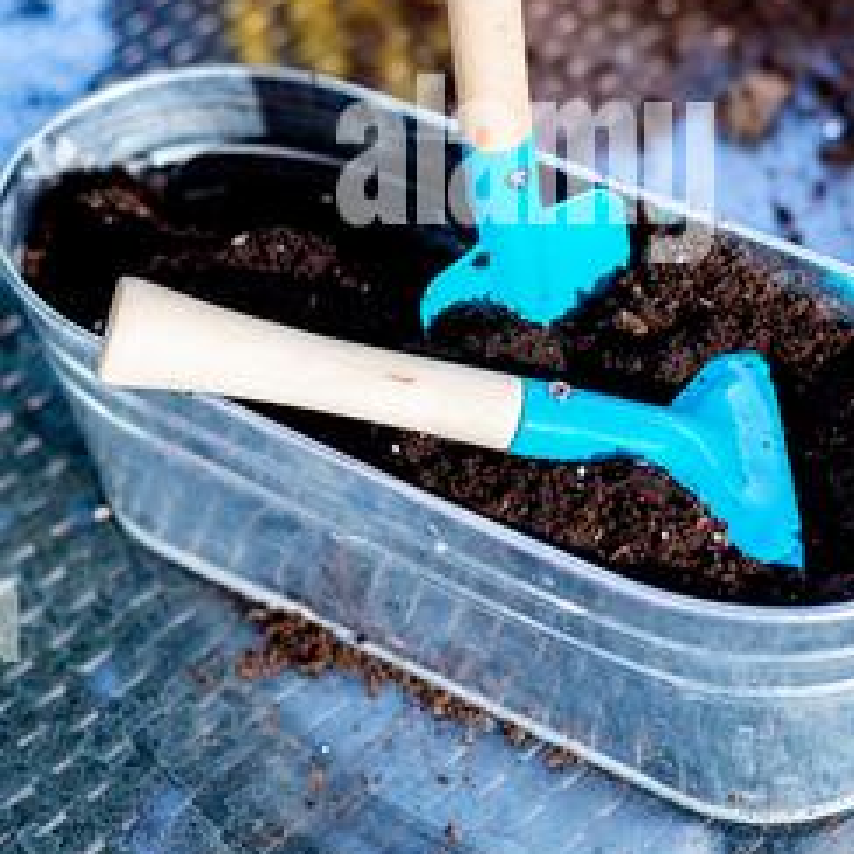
**what is distance of the light wood handle at (299, 369) to the camera
(Unit: cm) Leave out the unit.**
92.0

**distance from the spot at pixel (85, 274) to the light wood handle at (299, 369) in cm? Leave out the unit.**
11.3

**what depth is the spot at pixel (509, 211) at
(Unit: cm) Leave out the unit.**
96.8

**I need to know which of the spot at pixel (442, 572) and the spot at pixel (799, 211) is farther from the camera.**
spot at pixel (799, 211)

**How far from the camera would you say the spot at pixel (85, 274) is in cm? Leave out the unit.**
100.7

